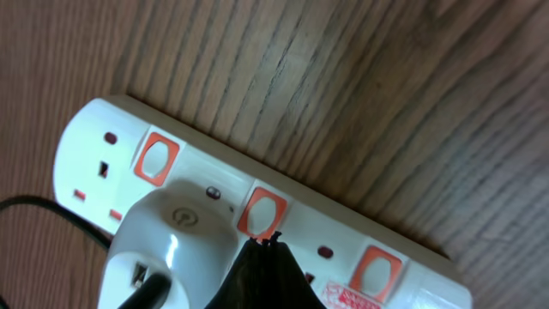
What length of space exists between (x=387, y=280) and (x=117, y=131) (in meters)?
0.14

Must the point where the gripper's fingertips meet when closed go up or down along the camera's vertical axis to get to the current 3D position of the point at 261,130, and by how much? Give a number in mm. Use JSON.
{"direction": "up", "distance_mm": 46}

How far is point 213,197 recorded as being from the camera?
0.12 m

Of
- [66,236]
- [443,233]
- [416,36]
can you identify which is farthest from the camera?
[66,236]

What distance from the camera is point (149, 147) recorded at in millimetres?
125

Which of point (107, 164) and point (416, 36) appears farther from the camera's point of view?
point (107, 164)

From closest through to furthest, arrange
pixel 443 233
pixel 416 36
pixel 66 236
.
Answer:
1. pixel 416 36
2. pixel 443 233
3. pixel 66 236

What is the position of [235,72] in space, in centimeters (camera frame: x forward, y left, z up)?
(12.8, 1.7, 3.7)

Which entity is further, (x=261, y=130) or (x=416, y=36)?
(x=261, y=130)

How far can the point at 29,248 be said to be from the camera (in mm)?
205

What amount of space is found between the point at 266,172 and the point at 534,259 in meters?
0.12

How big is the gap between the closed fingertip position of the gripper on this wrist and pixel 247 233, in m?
0.03

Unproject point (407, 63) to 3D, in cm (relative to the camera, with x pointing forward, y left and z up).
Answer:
(11.1, -5.4, 3.6)

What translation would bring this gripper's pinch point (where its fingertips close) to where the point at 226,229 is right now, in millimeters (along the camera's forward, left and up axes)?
(12, 17, 6)

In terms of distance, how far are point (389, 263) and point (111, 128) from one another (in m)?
0.14

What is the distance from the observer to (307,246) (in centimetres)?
12.0

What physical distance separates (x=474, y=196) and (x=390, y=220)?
36mm

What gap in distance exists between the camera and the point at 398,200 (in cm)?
12.8

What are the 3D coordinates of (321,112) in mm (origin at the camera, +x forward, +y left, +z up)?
(125, -22, 18)

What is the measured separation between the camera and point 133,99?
0.14m

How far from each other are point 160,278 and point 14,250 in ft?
0.66

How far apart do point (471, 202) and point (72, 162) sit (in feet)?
0.61

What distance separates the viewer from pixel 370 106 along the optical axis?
11.9 centimetres

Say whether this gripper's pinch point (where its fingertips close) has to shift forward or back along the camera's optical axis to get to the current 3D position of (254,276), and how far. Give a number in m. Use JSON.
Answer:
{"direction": "back", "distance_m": 0.028}

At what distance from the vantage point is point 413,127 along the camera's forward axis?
0.386ft

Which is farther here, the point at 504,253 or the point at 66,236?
the point at 66,236

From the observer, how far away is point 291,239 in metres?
0.12
